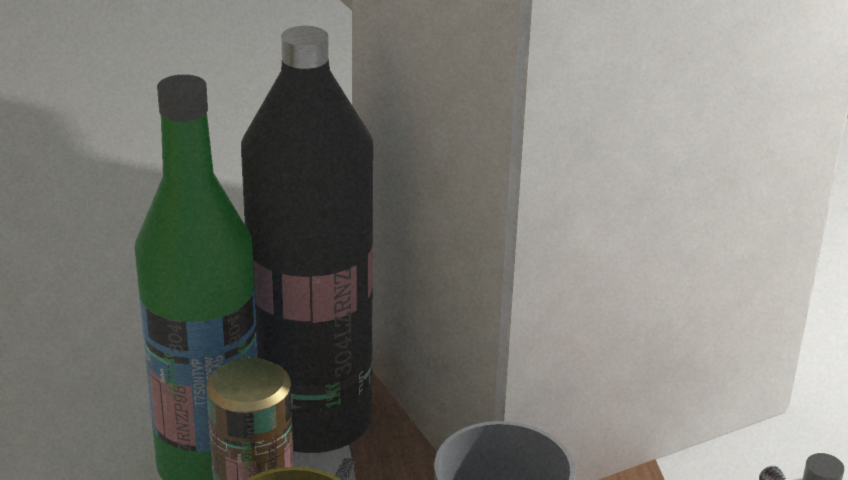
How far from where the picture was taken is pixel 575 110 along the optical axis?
0.877 meters

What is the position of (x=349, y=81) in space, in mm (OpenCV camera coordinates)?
(-79, -168, 1582)

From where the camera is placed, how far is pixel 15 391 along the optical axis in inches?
44.66

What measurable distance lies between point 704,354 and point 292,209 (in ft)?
1.023

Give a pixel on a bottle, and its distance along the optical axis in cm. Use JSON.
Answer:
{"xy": [190, 283], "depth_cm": 94.5}

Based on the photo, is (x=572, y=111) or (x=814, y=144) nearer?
(x=572, y=111)

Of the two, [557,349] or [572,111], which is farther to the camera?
[557,349]

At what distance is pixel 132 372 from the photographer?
3.796ft

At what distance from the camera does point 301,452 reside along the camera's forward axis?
1081 mm

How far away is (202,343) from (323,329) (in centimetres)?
9.1

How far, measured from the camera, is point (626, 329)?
0.997 m

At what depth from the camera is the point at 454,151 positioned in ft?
3.086

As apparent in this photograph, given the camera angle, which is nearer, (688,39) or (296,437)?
(688,39)

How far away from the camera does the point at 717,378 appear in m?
1.072

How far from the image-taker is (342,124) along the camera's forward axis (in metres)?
0.963

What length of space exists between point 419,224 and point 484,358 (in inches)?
4.18

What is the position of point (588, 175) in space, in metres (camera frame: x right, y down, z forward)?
(0.100, -0.039, 0.909)

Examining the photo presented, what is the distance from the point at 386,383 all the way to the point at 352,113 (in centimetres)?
25.6
